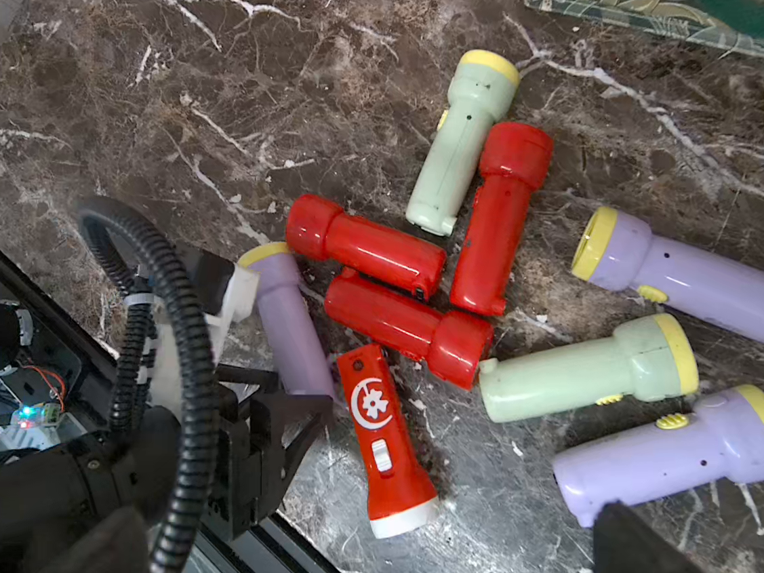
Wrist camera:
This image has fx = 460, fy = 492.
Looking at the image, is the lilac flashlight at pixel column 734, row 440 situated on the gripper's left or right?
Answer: right
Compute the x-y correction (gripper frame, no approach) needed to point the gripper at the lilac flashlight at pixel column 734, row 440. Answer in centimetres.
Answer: right 19.6 / down 9.7
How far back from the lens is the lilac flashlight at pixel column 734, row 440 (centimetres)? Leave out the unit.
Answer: 24.5
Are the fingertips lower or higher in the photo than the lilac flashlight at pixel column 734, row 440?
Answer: lower
